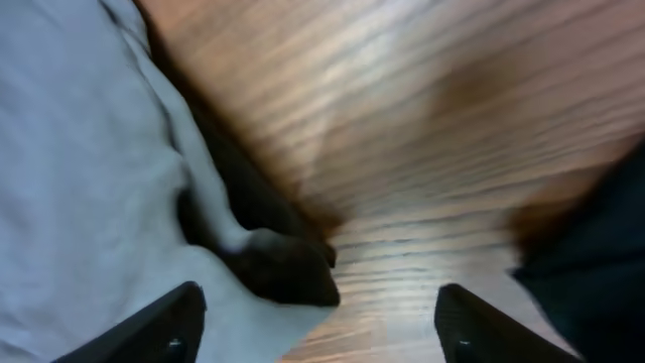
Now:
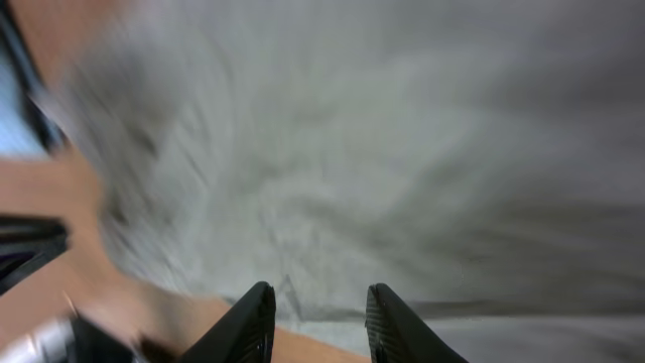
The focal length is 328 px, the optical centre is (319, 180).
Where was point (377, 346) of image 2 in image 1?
on the gripper
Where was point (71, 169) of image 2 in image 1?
out of view
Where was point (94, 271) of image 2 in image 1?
out of view
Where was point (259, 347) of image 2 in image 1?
on the gripper
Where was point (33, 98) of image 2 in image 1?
out of view
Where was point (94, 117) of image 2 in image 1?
out of view
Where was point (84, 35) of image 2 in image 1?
out of view
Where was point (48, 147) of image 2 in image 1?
out of view
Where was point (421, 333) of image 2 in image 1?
on the gripper
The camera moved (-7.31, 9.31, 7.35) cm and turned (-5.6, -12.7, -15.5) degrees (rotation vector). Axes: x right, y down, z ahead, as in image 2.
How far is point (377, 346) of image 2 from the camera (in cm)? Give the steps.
In image 1: it moves with the camera, so can't triangulate
Depth by eye ≈ 8.6 cm
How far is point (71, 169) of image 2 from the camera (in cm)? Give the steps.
In image 1: out of view, so can't triangulate
Depth by eye ≈ 48.0 cm
